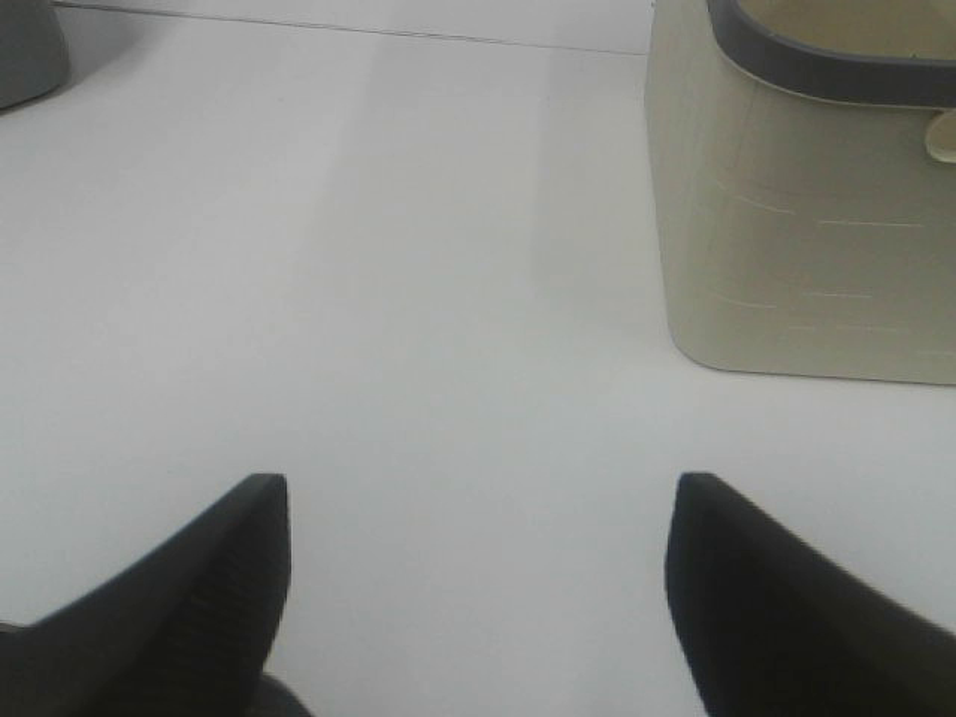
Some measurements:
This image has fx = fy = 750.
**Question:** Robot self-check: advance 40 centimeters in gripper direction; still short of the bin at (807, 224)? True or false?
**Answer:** false

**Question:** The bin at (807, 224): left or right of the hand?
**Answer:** Right, as far as I can tell.

